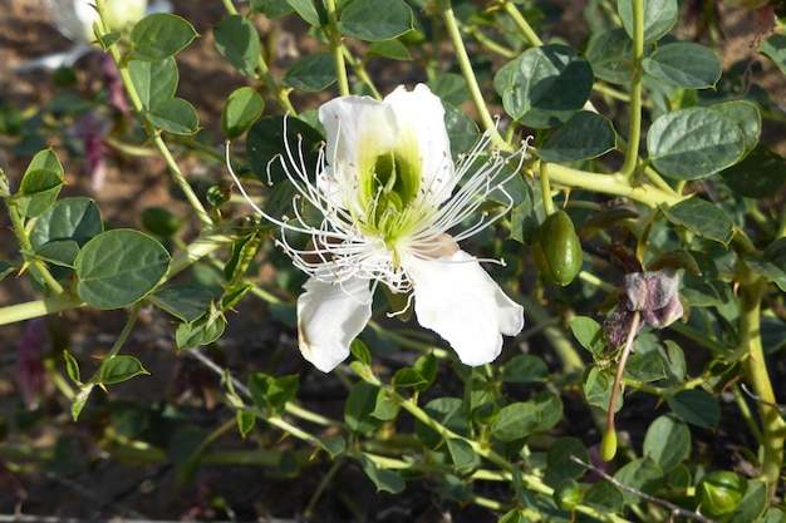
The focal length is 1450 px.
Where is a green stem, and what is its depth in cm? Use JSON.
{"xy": [612, 186], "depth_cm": 32.8}
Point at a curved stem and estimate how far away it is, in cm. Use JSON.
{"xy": [761, 379], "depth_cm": 37.3}
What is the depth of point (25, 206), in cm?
31.0
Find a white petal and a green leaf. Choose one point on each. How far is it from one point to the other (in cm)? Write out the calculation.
White petal: at (427, 136), depth ≈ 30.9 cm
Green leaf: at (545, 85), depth ≈ 32.4 cm
Offset in the image plane ≈ 3.0 cm
Depth offset = 32.4 - 30.9 = 1.5 cm
Straight-line distance = sqrt(offset in the image plane^2 + depth offset^2) = sqrt(3.0^2 + 1.5^2) = 3.4 cm
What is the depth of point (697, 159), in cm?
32.1
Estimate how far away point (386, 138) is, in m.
0.310
